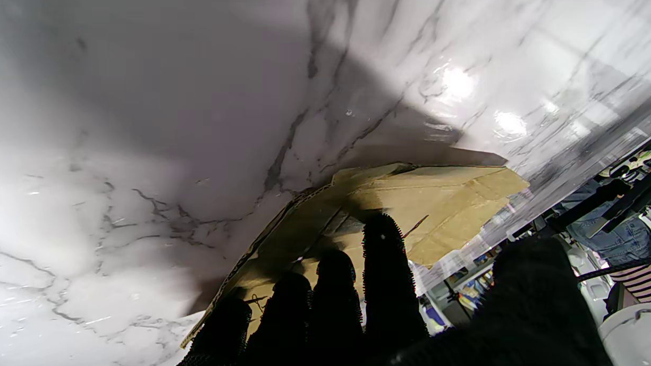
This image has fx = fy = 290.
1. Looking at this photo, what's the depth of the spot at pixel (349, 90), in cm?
The camera is 8.3 cm from the spot at pixel (349, 90).
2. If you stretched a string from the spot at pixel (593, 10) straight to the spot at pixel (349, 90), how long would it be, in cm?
Straight line: 11.1 cm.
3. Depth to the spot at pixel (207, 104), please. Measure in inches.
2.6 in.
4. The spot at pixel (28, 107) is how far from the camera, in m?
I'd say 0.049 m.
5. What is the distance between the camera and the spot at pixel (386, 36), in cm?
Maybe 7.4 cm.
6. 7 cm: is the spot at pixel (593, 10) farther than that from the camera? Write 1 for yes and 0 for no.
1
